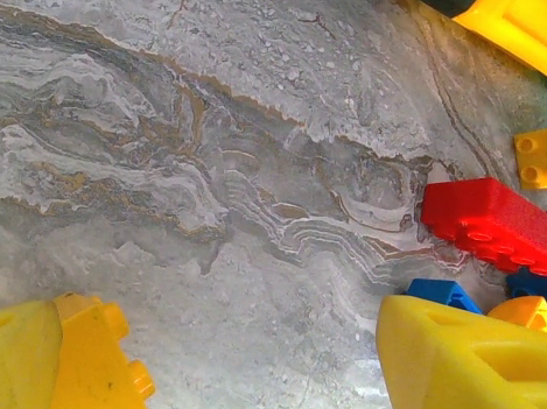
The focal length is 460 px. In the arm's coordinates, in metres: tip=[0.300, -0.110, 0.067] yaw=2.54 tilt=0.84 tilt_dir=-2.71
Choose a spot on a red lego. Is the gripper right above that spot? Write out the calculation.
Red lego: at (496, 223)
Going straight down, the gripper lands at: (129, 305)
Offset right in the image ≈ 0.143 m
Offset up in the image ≈ 0.028 m
Image right, in the arm's axes = (cos(yaw), sin(yaw)) = (cos(2.54), sin(2.54)) = (-0.824, 0.566)
Image up, in the arm's axes = (-sin(yaw), cos(yaw)) = (-0.566, -0.824)
Move = offset right × image right + offset up × image up = 0.143 × (-0.824, 0.566) + 0.028 × (-0.566, -0.824) = (-0.134, 0.058) m
New position = tip + move = (0.300, -0.110) + (-0.134, 0.058) = (0.166, -0.052) m
Distance to move = √((-0.134)² + 0.058²) = 0.146 m
Lined up (within 0.02 m)? 0.146 ≥ 0.02, so no
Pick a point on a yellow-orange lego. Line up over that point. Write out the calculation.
Yellow-orange lego: at (97, 367)
Going straight down, the gripper lands at: (129, 305)
Offset right in the image ≈ -0.018 m
Offset up in the image ≈ -0.010 m
Image right, in the arm's axes = (cos(yaw), sin(yaw)) = (cos(2.54), sin(2.54)) = (-0.824, 0.566)
Image up, in the arm's axes = (-sin(yaw), cos(yaw)) = (-0.566, -0.824)
Move = offset right × image right + offset up × image up = -0.018 × (-0.824, 0.566) + (-0.010) × (-0.566, -0.824) = (0.020, -0.002) m
New position = tip + move = (0.300, -0.110) + (0.020, -0.002) = (0.320, -0.112) m
Distance to move = √(0.020² + (-0.002)²) = 0.02010 m
Already lined up (within 0.02 m)? 0.02010 ≥ 0.02, so no
